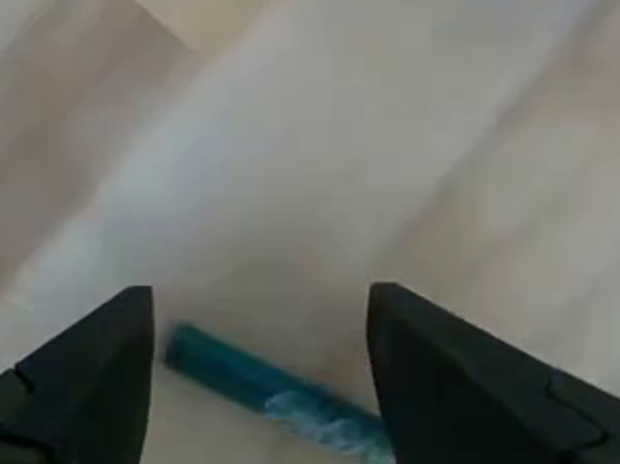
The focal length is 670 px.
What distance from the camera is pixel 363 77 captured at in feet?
0.403

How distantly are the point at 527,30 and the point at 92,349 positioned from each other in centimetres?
9.7

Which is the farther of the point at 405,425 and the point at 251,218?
the point at 251,218

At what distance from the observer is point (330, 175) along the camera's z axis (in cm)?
12.1

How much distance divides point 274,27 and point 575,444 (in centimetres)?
8.5

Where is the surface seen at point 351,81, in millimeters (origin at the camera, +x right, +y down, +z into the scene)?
(7, -27, 123)

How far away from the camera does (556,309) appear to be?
0.126 meters

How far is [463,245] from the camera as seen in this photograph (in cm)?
12.4

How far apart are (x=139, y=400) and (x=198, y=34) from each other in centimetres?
6.5

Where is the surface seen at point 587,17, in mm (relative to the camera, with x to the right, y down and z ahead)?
(50, -39, 130)

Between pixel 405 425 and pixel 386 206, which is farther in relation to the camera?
pixel 386 206

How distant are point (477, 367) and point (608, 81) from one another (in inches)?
2.93

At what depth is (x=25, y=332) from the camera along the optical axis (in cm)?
11.2

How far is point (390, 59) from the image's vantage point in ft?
0.406

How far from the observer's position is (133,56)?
11.7 cm

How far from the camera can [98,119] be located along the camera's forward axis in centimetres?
11.5

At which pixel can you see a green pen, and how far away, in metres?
[278, 400], 0.117 metres
